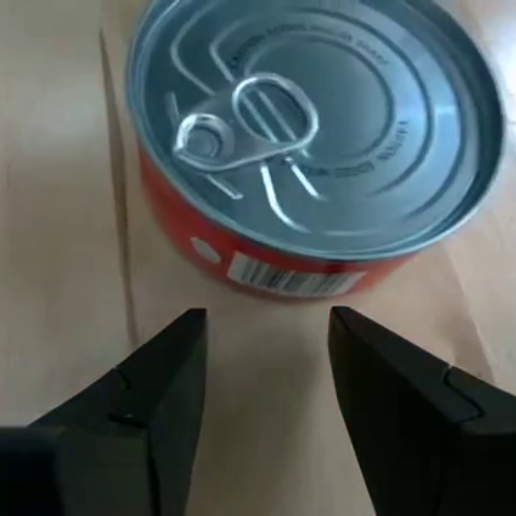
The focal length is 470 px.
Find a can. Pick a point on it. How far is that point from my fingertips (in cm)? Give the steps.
Where the fingertips would meet: pixel (278, 335), depth ≈ 10.9 cm
Can: pixel (314, 105), depth ≈ 10.0 cm
Ahead = object depth - fingertip depth = 10.0 - 10.9 = -0.9 cm
Right of the fingertips ≈ 0.7 cm
Down from the fingertips ≈ -5.1 cm
Straight-line distance = sqrt(ahead^2 + right^2 + down^2) = sqrt((-0.9)^2 + 0.7^2 + (-5.1)^2) = 5.2 cm
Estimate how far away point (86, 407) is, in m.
0.062
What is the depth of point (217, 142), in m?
0.094
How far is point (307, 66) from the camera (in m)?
0.103
